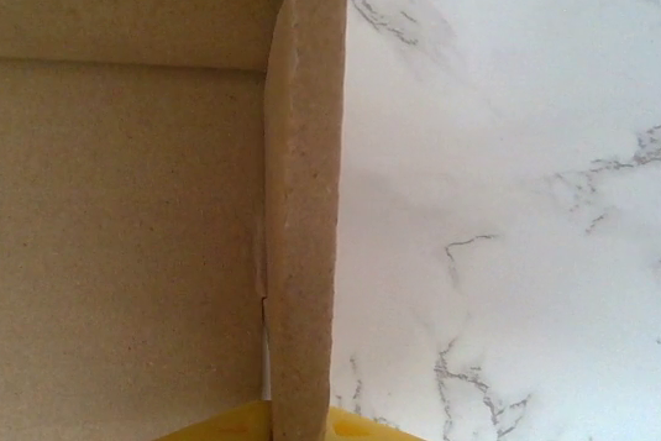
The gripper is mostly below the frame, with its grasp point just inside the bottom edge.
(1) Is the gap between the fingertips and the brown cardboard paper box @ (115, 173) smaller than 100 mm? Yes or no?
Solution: yes
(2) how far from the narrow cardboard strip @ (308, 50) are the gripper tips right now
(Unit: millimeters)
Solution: about 69 mm
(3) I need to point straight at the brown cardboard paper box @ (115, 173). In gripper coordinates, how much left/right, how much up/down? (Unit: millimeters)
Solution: 39 mm to the left, 41 mm up
